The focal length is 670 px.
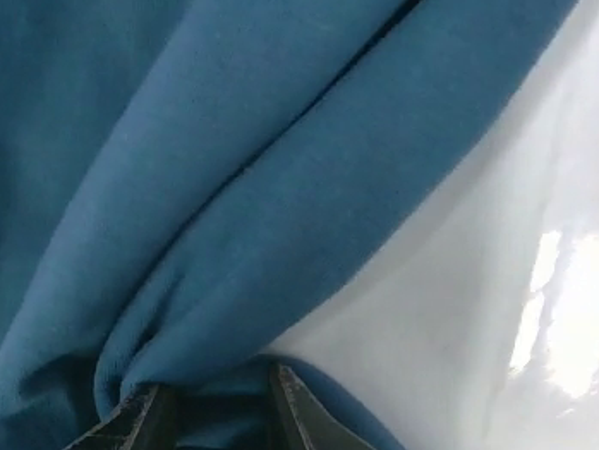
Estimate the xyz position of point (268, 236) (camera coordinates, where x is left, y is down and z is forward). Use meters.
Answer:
(0.006, 0.002, 0.134)

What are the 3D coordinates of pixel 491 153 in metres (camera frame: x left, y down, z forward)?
(-0.037, -0.014, 0.137)

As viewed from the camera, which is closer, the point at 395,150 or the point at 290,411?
the point at 290,411

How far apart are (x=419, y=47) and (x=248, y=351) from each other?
6.9 cm

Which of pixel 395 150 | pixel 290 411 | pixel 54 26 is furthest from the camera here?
pixel 54 26

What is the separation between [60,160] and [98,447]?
0.084 m

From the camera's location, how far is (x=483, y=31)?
127 mm

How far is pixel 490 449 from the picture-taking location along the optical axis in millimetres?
142

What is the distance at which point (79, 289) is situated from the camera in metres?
0.139

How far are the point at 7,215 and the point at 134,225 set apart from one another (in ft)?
0.145

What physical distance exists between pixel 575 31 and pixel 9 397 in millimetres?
140

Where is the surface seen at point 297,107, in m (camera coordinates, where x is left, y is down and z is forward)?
(0.001, -0.023, 0.133)

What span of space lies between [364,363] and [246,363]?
2.6 centimetres

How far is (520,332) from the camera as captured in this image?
139mm

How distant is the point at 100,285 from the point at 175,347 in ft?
0.069

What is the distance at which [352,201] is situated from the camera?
133 millimetres

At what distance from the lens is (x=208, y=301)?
0.448ft

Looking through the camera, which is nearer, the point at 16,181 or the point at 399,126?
the point at 399,126

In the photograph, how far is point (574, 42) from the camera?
133 mm

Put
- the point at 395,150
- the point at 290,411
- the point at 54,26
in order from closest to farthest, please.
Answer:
the point at 290,411 < the point at 395,150 < the point at 54,26

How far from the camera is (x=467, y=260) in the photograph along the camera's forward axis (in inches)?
5.51

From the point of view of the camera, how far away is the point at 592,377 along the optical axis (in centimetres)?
13.7

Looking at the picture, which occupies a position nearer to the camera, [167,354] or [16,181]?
[167,354]
